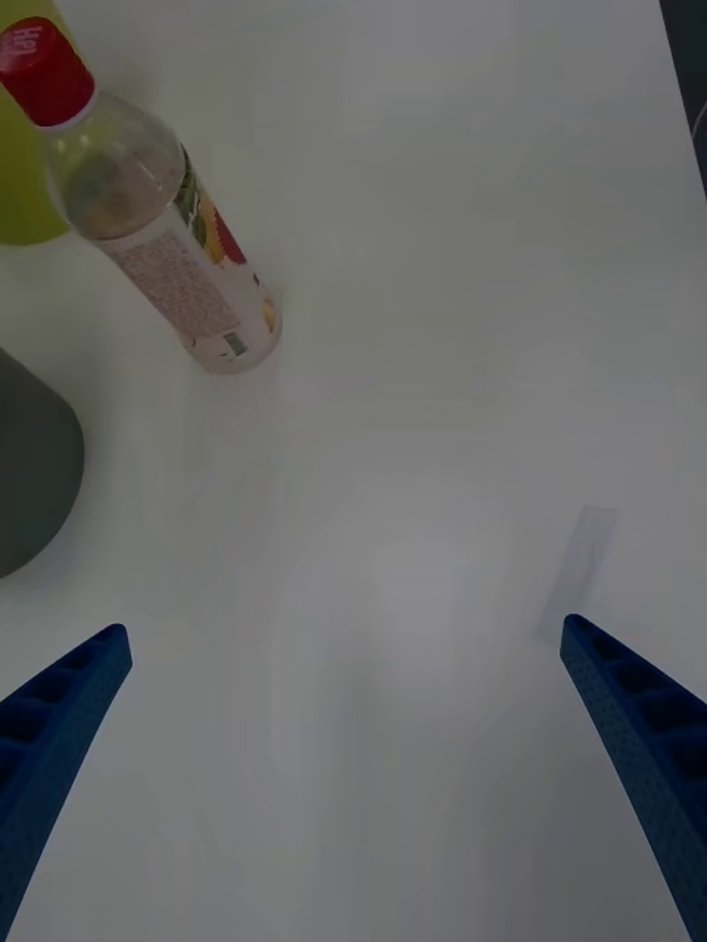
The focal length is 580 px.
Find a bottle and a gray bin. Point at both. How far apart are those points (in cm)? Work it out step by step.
Bottle: pixel (161, 237), depth ≈ 27.9 cm
Gray bin: pixel (30, 473), depth ≈ 35.4 cm
Offset in the image plane ≈ 15.5 cm
Depth offset = 35.4 - 27.9 = 7.5 cm
Total distance = sqrt(offset in the image plane^2 + depth offset^2) = sqrt(15.5^2 + 7.5^2) = 17.2 cm
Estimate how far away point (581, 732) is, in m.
0.296
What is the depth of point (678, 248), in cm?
35.6
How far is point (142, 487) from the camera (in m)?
0.391
